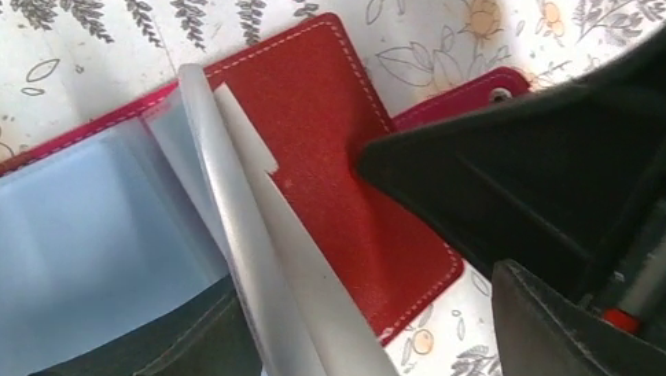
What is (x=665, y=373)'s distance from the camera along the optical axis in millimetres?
73

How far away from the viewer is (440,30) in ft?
0.747

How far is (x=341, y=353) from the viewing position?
0.159 metres

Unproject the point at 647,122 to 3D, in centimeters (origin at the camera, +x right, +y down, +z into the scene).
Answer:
(7.4, -1.5, 13.1)

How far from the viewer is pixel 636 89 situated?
0.129 metres

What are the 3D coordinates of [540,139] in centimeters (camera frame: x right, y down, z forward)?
(5.5, -1.3, 15.1)

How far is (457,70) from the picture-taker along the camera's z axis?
230 mm

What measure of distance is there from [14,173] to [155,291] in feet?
0.153

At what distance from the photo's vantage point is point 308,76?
191 mm

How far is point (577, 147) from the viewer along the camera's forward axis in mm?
145

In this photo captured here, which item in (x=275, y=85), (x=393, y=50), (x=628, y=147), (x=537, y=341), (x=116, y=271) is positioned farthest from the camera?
(x=393, y=50)

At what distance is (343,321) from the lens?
0.521 feet

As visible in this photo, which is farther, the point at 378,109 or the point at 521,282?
the point at 378,109

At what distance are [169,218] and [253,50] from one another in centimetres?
5.7

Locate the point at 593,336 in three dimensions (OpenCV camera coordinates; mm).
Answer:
(41, 24, 89)

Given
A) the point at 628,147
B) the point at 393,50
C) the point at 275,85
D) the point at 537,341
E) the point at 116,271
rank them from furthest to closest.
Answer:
the point at 393,50
the point at 275,85
the point at 116,271
the point at 628,147
the point at 537,341

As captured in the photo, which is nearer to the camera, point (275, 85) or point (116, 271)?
point (116, 271)

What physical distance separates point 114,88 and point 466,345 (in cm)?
15.0

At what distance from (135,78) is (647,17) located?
0.269m

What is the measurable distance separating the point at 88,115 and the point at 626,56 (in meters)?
0.136

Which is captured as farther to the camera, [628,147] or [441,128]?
[441,128]

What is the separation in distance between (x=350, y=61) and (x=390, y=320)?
88 millimetres

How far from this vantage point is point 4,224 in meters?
0.151
